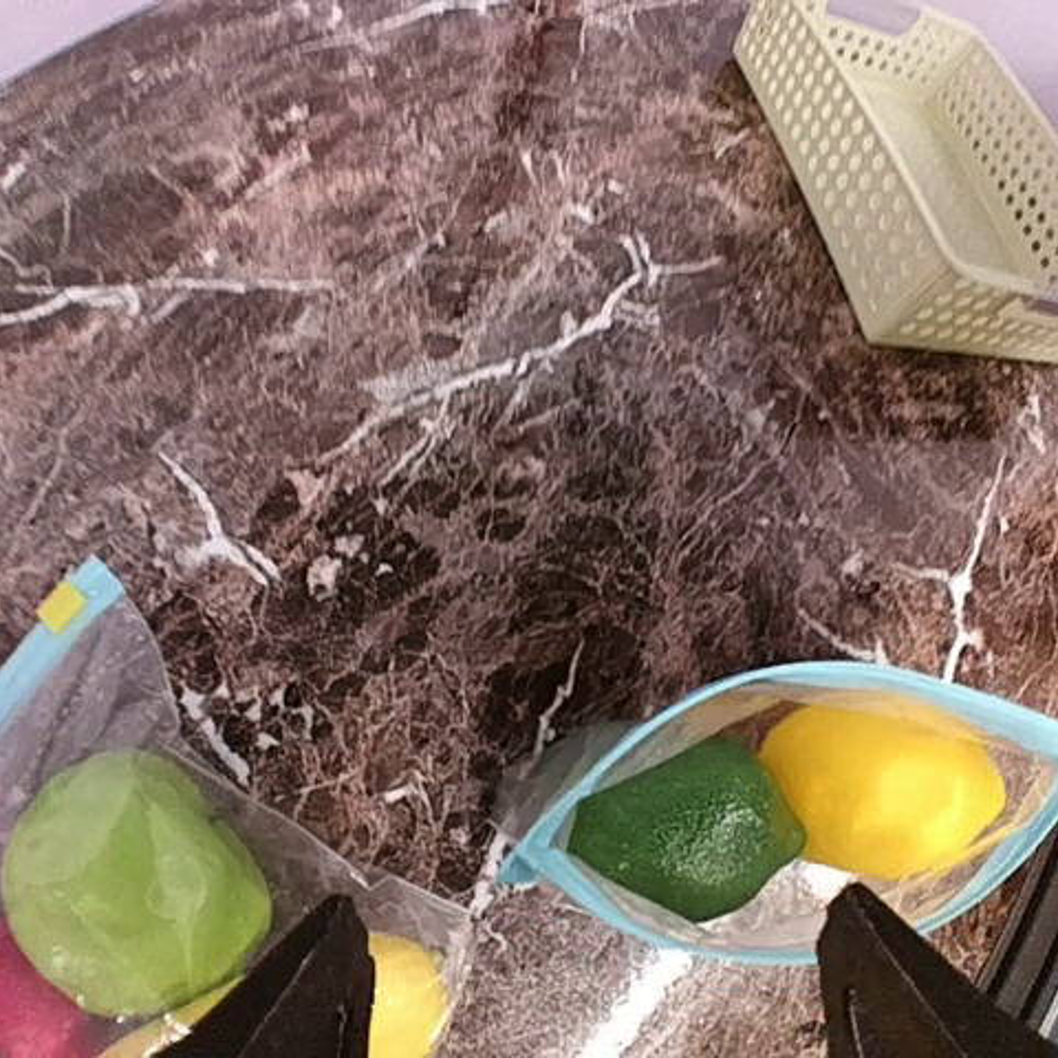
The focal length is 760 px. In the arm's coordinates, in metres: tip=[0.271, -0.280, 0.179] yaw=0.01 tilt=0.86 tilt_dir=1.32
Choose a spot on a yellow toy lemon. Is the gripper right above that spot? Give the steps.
Yellow toy lemon: pixel (895, 794)
Spot straight below the gripper: (458, 875)
Gap right in the image: about 0.117 m
Gap up in the image: about 0.020 m
Image right, in the arm's axes = (cos(yaw), sin(yaw)) = (cos(0.01), sin(0.01)) = (1.000, 0.010)
Image up, in the arm's axes = (-sin(yaw), cos(yaw)) = (-0.010, 1.000)
Move = gap right * image right + gap up * image up = 0.117 * (1.000, 0.010) + 0.020 * (-0.010, 1.000) = (0.117, 0.021) m
Goal = tip + move = (0.271, -0.280) + (0.117, 0.021) = (0.388, -0.259) m
Distance to move = sqrt(0.117^2 + 0.021^2) = 0.119 m
Lined up (within 0.02 m)? 0.119 >= 0.02, so no
